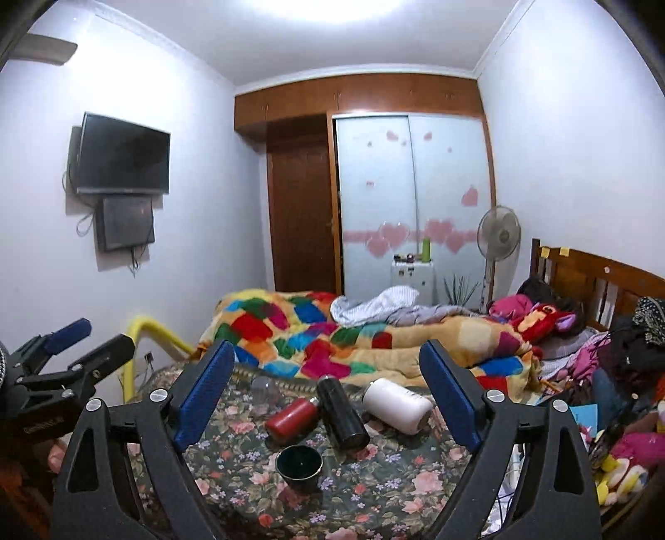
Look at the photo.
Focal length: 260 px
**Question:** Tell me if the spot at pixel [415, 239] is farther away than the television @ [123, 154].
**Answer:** Yes

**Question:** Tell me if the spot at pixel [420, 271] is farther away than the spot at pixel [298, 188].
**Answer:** No

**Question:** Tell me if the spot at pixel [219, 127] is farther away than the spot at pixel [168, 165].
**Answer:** Yes

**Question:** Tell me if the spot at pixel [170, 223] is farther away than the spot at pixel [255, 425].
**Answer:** Yes

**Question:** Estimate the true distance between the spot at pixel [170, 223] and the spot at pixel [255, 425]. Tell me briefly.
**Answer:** I get 1.56 m.

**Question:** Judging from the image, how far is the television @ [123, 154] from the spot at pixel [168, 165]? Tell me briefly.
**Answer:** Somewhere around 0.40 m.

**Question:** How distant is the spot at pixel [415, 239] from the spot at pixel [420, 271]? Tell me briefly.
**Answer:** The distance is about 0.42 m.

